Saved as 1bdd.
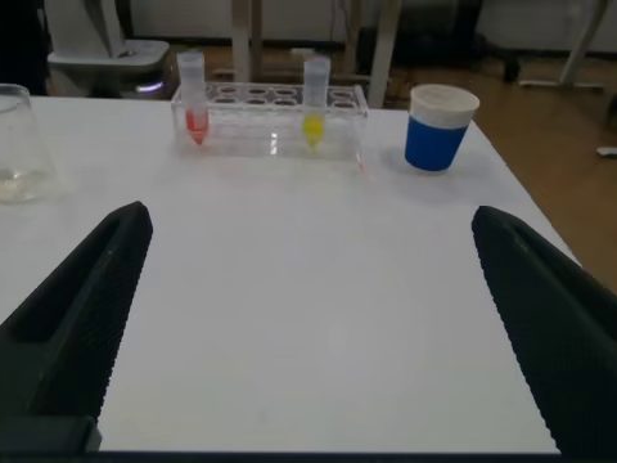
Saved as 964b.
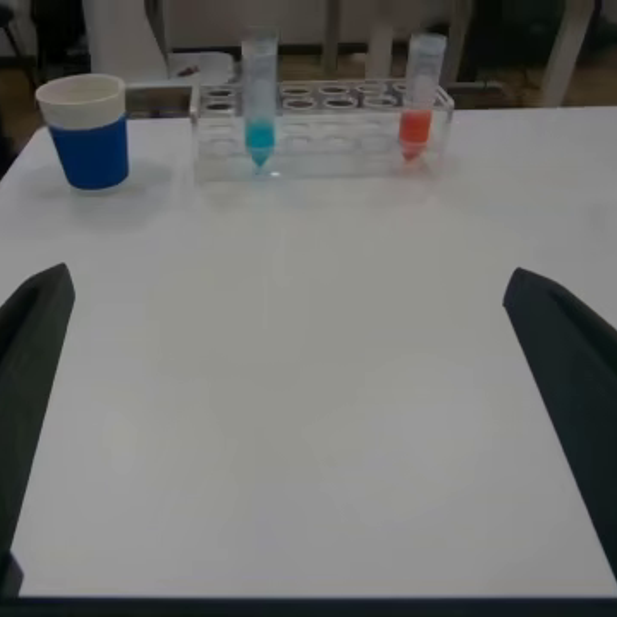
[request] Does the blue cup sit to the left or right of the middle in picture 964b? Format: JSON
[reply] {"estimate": "left"}
